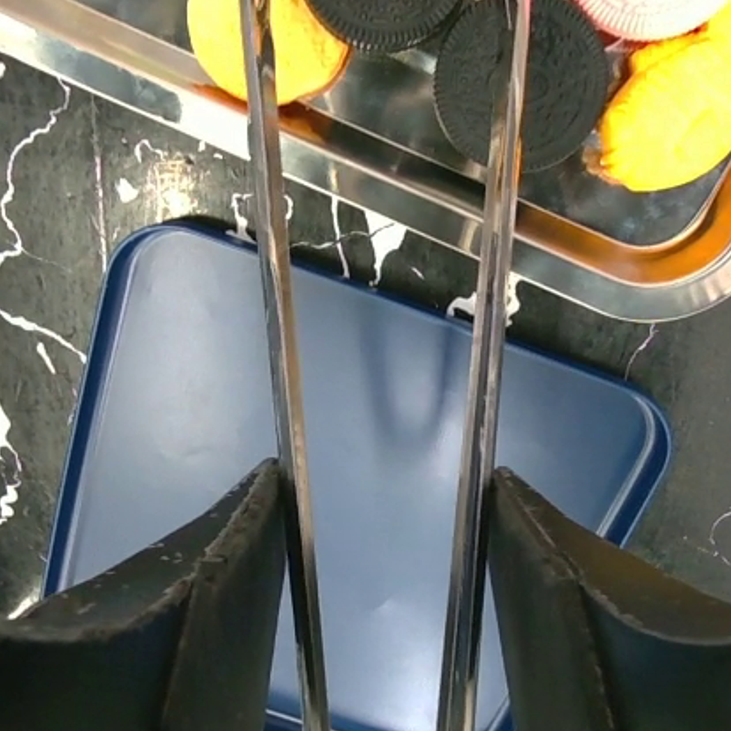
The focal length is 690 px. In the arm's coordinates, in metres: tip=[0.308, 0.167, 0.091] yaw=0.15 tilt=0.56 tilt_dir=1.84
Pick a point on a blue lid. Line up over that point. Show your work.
Blue lid: at (173, 424)
Where the gripper would land: (409, 371)
Offset right in the picture ≈ -0.081 m
Offset up in the picture ≈ -0.020 m
Picture right, in the arm's axes = (cos(yaw), sin(yaw)) = (cos(0.15), sin(0.15)) = (0.989, 0.149)
Picture up, in the arm's axes = (-sin(yaw), cos(yaw)) = (-0.149, 0.989)
Move = offset right × picture right + offset up × picture up = -0.081 × (0.989, 0.149) + (-0.020) × (-0.149, 0.989) = (-0.077, -0.032) m
Target = tip + move = (0.308, 0.167) + (-0.077, -0.032) = (0.231, 0.135) m
Length of the move = √((-0.077)² + (-0.032)²) = 0.083 m
Lined up to begin with (within 0.02 m)? 0.083 ≥ 0.02, so no
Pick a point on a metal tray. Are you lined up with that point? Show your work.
Metal tray: at (92, 20)
Where the gripper would land: (409, 371)
Offset right in the picture ≈ -0.087 m
Offset up in the picture ≈ 0.104 m
Picture right, in the arm's axes = (cos(yaw), sin(yaw)) = (cos(0.15), sin(0.15)) = (0.989, 0.149)
Picture up, in the arm's axes = (-sin(yaw), cos(yaw)) = (-0.149, 0.989)
Move = offset right × picture right + offset up × picture up = -0.087 × (0.989, 0.149) + 0.104 × (-0.149, 0.989) = (-0.102, 0.090) m
Target = tip + move = (0.308, 0.167) + (-0.102, 0.090) = (0.206, 0.257) m
Length of the move = √((-0.102)² + 0.090²) = 0.136 m
Lined up (within 0.02 m)? 0.136 ≥ 0.02, so no
